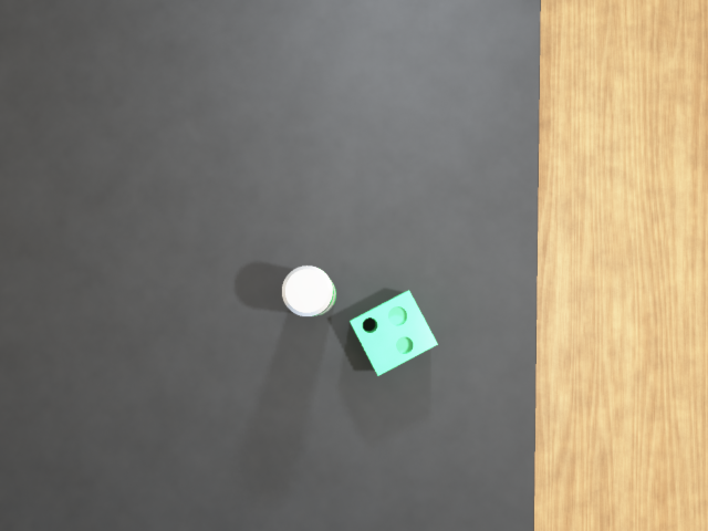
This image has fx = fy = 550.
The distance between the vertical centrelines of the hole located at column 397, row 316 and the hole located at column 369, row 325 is 3 cm.
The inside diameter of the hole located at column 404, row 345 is 2 cm.
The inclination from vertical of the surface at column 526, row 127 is 90°.
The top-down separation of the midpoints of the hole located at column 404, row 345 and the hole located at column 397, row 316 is 3 cm.
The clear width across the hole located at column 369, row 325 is 2 cm.
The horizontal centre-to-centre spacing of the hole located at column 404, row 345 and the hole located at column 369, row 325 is 5 cm.
